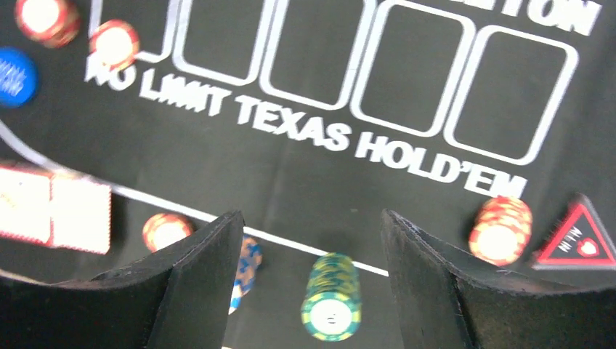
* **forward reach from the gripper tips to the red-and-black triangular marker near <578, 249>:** 2.0 in
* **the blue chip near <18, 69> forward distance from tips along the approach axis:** 7.2 in
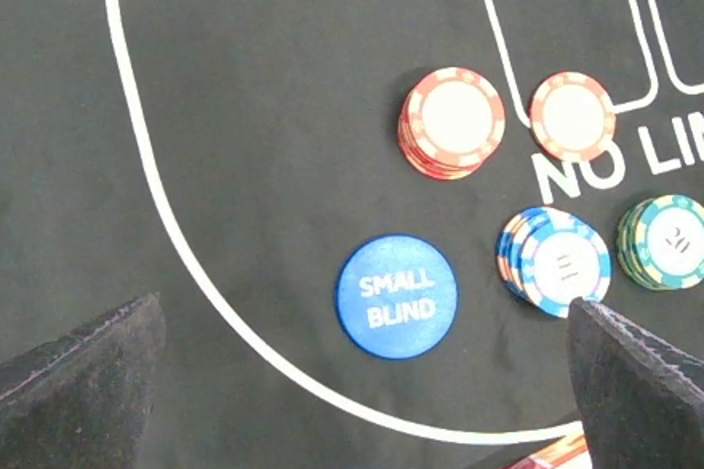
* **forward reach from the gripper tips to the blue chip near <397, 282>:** 3.0 in
